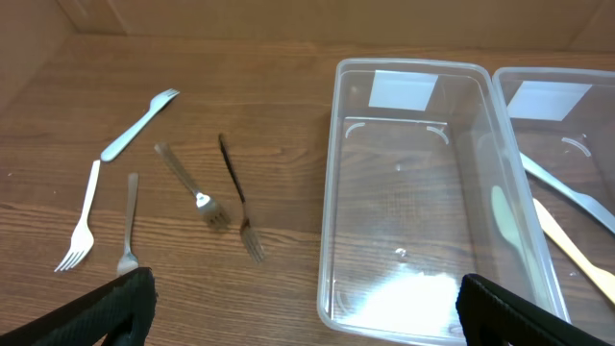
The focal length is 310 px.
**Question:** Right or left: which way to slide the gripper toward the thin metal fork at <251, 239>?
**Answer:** left

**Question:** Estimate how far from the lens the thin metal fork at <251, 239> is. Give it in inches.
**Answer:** 14.8

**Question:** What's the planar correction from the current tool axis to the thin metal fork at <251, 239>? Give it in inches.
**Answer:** 2.7 left, then 6.4 down

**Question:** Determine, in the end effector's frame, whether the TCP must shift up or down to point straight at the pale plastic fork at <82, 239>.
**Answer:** down

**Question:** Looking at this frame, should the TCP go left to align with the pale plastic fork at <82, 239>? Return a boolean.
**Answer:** true

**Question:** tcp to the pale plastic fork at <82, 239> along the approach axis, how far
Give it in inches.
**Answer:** 9.1

